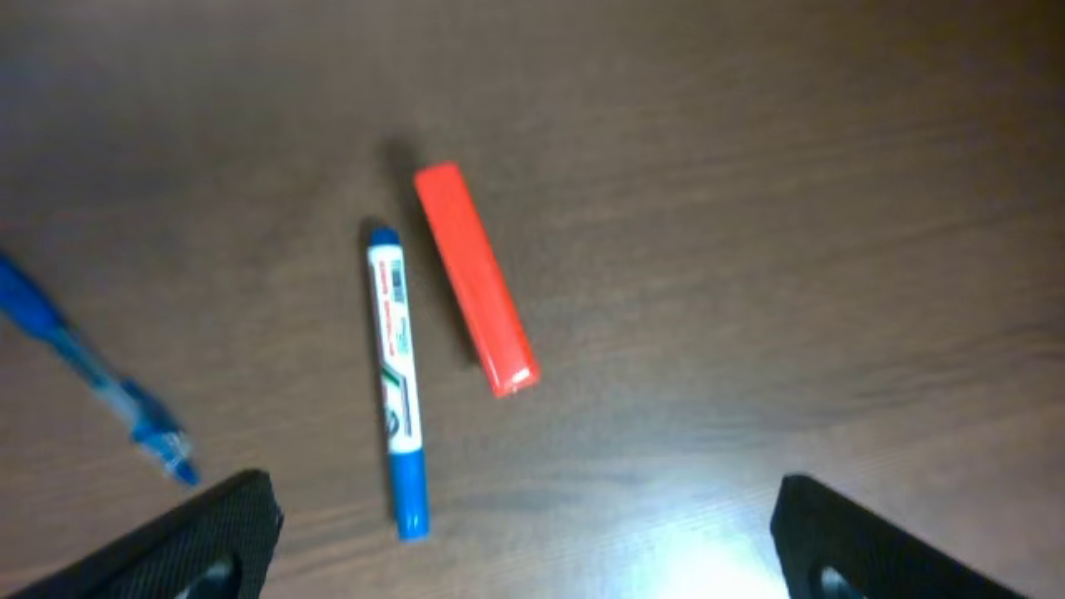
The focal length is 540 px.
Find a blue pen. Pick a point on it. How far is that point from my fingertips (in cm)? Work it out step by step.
Where the fingertips would meet: at (526, 496), depth: about 9.5 cm
Blue pen: at (386, 252), depth: about 24.5 cm
Ahead = object depth - fingertip depth = 24.5 - 9.5 = 15.0 cm
Right of the fingertips: about -6.4 cm
Down from the fingertips: about -5.6 cm
Straight-line distance = sqrt(ahead^2 + right^2 + down^2) = sqrt(15.0^2 + (-6.4)^2 + (-5.6)^2) = 17.2 cm
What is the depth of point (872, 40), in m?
0.316
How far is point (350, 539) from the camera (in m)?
0.245
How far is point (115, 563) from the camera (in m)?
0.062
